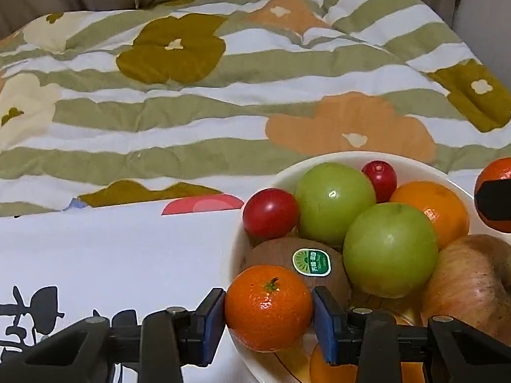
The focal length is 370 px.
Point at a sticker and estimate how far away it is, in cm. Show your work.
Pixel: (309, 261)
Endpoints: (292, 261), (330, 263)
Size in the image = sqrt((330 - 292)^2 + (263 - 261)^2) = 38 px
Physical size ≈ 2.1 cm
Depth = focal length * physical size / size in the image = 370 * 2.1 / 38 = 20.4 cm
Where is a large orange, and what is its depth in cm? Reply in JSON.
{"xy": [268, 307], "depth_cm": 13.1}
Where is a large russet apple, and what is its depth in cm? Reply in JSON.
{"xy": [481, 283], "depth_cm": 16.0}
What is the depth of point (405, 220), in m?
0.182
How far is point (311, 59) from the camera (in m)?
0.685
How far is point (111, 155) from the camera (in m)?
0.593
